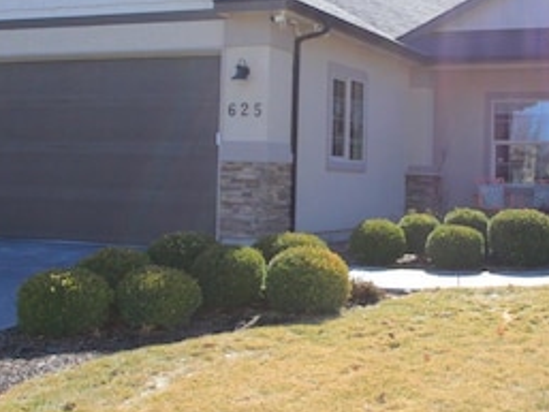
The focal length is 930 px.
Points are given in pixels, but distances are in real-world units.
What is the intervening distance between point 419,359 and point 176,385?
5.37 ft

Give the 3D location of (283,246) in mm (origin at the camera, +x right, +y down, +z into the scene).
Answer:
(98, 392, 9285)

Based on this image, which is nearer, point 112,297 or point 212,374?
point 212,374

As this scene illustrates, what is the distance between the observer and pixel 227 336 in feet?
23.7

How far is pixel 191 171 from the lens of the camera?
12.8m

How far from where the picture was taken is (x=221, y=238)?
483 inches

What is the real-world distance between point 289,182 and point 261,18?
7.18 ft

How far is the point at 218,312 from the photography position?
8.26 m

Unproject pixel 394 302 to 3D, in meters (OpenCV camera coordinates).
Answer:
(1.09, 0.87, 8.46)

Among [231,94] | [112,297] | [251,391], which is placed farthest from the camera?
[231,94]

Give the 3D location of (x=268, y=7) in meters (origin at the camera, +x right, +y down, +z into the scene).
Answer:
(-0.08, -2.50, 11.57)

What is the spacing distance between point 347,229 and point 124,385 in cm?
826

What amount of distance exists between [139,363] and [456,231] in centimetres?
524

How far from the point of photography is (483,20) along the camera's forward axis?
1604 centimetres

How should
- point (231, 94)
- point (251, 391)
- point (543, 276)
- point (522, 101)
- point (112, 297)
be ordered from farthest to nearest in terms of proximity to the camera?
point (522, 101) > point (231, 94) > point (543, 276) > point (112, 297) > point (251, 391)

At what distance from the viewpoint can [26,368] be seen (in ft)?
22.0

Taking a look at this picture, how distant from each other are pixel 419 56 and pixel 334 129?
2811 millimetres

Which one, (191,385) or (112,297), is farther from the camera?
(112,297)

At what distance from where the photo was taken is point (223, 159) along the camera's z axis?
40.2 ft

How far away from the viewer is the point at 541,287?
902 centimetres

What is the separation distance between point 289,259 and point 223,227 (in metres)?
4.20

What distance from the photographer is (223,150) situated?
12.2 metres

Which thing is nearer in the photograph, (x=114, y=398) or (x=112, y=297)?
(x=114, y=398)
